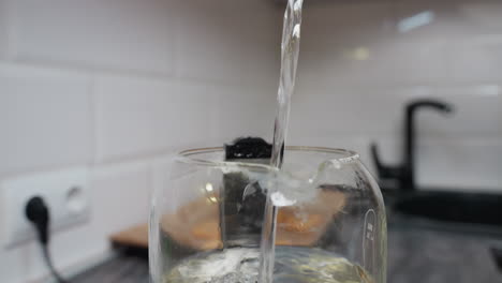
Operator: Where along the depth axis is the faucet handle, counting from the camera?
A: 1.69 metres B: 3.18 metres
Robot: A
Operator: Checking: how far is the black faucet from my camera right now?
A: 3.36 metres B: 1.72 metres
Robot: B
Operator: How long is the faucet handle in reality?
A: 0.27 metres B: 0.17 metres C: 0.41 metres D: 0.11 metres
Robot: D
